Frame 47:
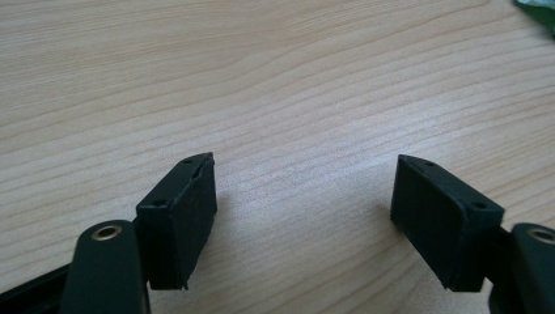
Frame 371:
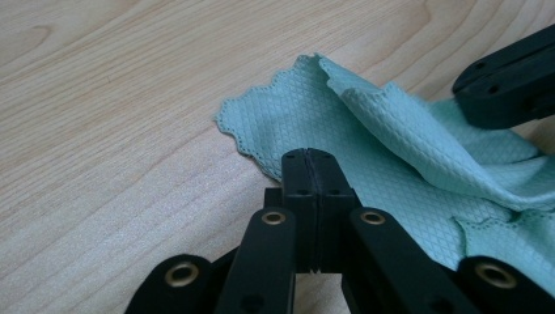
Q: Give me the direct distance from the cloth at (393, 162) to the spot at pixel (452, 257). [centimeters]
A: 3.5
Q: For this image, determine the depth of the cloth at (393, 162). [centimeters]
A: 10.1
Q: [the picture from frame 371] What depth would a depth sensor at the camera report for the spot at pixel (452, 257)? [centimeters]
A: 8.9
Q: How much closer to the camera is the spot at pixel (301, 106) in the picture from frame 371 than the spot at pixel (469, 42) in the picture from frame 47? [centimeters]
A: 4.3
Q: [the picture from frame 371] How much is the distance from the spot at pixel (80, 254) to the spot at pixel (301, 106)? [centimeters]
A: 9.5
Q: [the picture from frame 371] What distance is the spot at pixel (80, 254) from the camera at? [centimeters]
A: 9.8
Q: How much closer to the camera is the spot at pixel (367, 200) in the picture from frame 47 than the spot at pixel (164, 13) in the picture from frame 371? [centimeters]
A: 4.2
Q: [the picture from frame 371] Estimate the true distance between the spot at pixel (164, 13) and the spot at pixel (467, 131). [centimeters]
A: 15.3
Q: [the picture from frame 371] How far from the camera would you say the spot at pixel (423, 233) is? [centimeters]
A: 9.3
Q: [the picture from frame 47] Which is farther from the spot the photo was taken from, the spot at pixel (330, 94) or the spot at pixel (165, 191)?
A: spot at pixel (330, 94)
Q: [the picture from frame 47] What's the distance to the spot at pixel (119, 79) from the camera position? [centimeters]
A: 13.9
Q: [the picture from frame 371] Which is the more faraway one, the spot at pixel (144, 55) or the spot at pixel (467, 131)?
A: spot at pixel (144, 55)
